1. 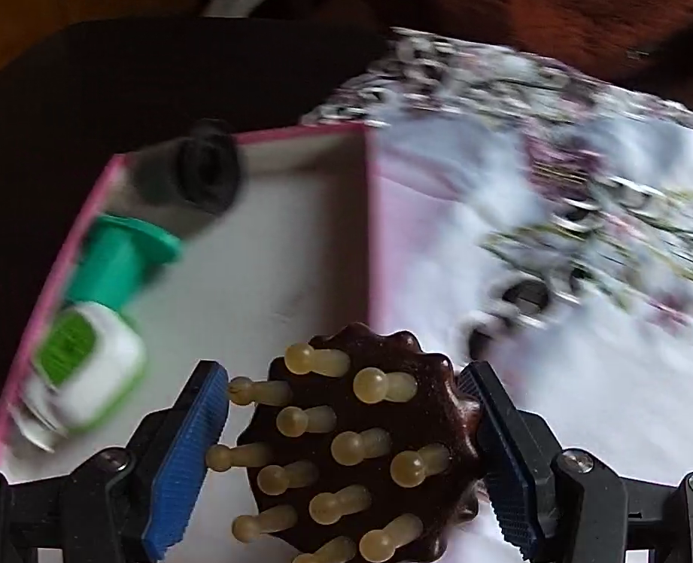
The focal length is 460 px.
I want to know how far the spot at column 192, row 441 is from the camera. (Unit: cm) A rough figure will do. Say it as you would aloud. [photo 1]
nine centimetres
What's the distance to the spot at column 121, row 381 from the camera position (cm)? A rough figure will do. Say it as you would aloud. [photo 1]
twenty centimetres
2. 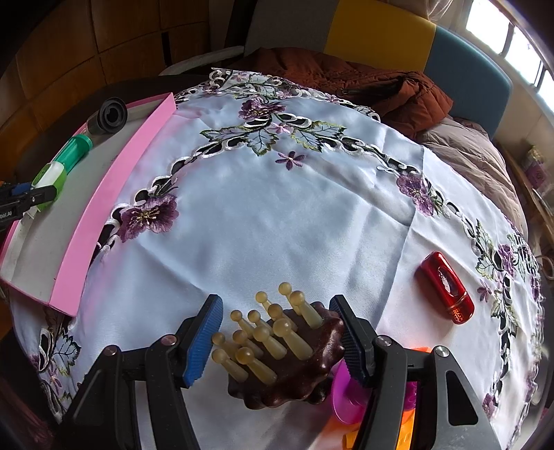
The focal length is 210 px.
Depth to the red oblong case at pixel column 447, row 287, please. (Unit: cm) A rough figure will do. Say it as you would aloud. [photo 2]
thirteen centimetres
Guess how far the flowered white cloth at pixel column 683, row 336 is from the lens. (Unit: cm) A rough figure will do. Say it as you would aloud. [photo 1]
twenty centimetres
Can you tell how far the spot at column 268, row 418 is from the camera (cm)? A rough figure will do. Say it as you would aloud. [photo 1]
ten centimetres
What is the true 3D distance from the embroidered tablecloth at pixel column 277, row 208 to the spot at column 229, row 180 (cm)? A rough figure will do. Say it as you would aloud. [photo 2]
five centimetres
